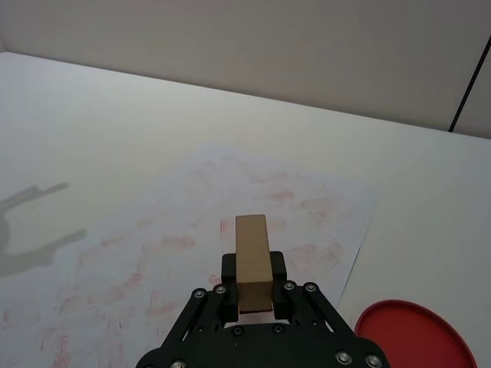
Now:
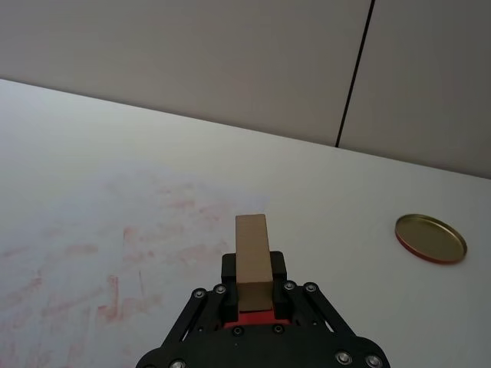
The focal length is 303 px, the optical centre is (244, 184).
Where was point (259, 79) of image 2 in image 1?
[360, 54]
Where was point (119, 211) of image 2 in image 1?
[212, 202]
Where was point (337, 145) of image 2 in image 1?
[451, 129]
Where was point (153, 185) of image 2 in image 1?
[245, 174]
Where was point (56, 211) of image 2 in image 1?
[148, 200]
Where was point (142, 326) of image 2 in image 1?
hidden
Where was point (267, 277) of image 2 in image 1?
on the gripper
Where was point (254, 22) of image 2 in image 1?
out of view
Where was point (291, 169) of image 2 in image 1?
[402, 159]
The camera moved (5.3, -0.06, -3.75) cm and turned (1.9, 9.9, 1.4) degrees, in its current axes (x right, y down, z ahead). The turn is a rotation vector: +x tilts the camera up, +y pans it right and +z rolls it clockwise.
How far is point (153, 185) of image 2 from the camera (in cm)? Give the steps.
Same point in image 1: (245, 174)
Lens distortion: small
Without the rotation = (245, 174) rotated by (-1.9, -9.9, -1.4) degrees = (192, 185)
Disparity in x = 192 - 153 = 39 px
Pixels from centre = 192 - 244 = -52 px
Depth = (focal length * move right - pixels from centre * move ahead) / disparity = (303 * 5.3 - (-52) * (-3.75)) / 39 = (1605.9 - 195) / 39 = 1410.9 / 39 = 36.2 cm
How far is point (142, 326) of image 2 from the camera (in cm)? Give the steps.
Same point in image 1: hidden, so can't triangulate
Depth: about 22.3 cm
